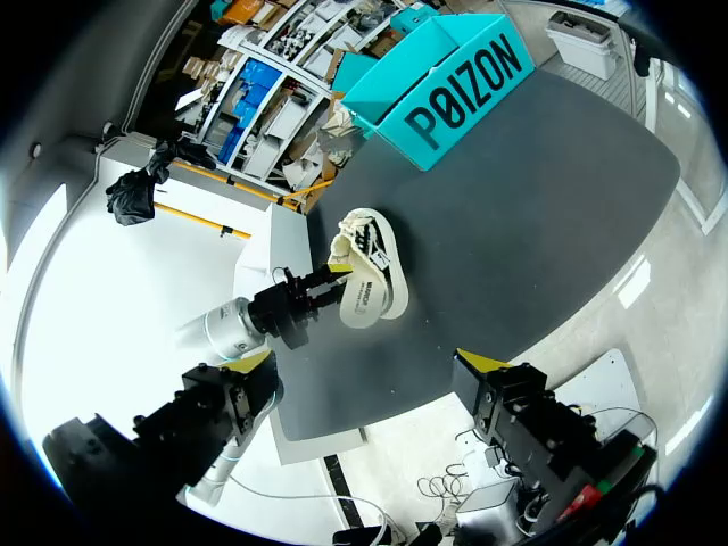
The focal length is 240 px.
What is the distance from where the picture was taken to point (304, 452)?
0.984m

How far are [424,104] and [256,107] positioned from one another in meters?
2.075

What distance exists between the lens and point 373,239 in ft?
1.476

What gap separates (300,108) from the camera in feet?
5.774

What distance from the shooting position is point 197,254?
163.5 centimetres

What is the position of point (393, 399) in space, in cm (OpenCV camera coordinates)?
(4.8, 23.3, 38.8)

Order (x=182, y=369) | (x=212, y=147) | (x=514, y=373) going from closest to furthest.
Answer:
(x=514, y=373) → (x=182, y=369) → (x=212, y=147)

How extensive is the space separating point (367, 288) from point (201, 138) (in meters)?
2.418

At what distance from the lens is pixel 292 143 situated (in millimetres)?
2333

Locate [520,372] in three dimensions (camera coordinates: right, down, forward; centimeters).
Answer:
(6.2, 4.0, 7.5)

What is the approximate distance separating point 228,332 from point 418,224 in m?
0.397

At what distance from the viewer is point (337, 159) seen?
2016 mm

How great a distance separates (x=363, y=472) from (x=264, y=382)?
1.729 m

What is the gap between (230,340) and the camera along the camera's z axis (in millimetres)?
344

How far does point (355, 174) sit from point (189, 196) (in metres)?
1.990

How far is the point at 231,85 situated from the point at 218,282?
6.374 feet

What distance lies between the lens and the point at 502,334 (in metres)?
0.290

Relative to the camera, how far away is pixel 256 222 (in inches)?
87.79

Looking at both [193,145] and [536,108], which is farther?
[193,145]

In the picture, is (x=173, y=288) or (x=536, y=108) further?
(x=173, y=288)

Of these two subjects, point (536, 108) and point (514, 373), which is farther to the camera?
point (536, 108)

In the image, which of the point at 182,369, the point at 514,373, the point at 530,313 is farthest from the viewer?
the point at 182,369

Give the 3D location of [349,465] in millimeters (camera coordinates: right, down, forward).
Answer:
(-120, 1404, 1305)
